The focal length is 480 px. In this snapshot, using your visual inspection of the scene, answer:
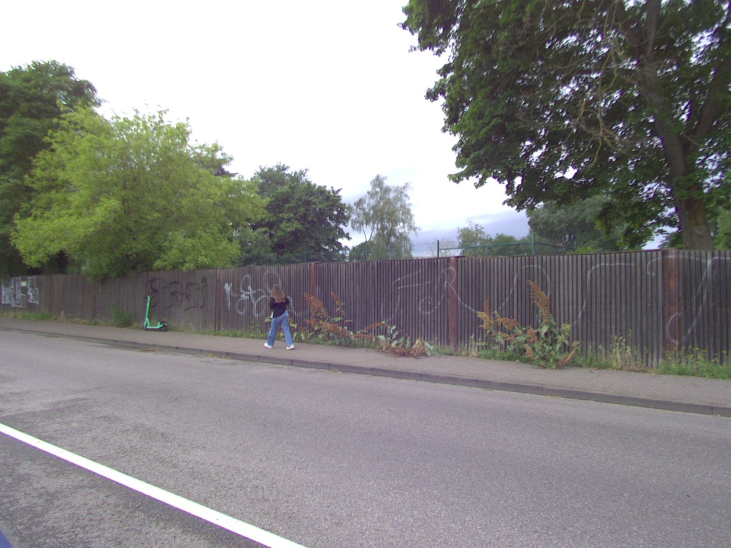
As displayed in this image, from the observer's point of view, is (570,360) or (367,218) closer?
(570,360)

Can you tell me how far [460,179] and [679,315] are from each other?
8980 millimetres

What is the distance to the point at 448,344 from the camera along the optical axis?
10602 millimetres

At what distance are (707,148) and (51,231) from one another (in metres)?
19.7

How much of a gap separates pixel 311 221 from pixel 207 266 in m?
47.4

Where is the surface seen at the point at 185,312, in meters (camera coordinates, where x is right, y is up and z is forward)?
(-6.11, -1.25, 15.96)

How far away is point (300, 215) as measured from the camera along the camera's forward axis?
6399cm

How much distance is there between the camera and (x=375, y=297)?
11.7 metres

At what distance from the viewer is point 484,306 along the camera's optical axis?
10213 millimetres

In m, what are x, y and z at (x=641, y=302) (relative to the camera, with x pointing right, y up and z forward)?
(4.86, -0.48, 8.65)

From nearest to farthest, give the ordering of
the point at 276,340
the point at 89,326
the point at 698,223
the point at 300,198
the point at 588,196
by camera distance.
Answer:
the point at 276,340
the point at 698,223
the point at 588,196
the point at 89,326
the point at 300,198

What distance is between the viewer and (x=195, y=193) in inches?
682

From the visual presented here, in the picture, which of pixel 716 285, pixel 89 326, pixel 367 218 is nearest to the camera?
pixel 716 285

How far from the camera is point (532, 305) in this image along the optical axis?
31.7ft

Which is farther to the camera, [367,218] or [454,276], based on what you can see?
[367,218]

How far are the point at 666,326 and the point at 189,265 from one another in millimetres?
12627

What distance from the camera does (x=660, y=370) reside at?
320 inches

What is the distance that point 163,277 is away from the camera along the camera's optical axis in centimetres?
1668

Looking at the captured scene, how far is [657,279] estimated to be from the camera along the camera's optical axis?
8513 mm

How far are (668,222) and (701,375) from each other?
14.0 meters

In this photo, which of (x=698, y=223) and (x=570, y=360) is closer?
(x=570, y=360)

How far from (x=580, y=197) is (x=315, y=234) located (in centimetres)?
5012

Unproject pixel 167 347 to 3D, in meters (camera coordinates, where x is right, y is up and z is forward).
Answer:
(-5.22, -1.87, 12.40)
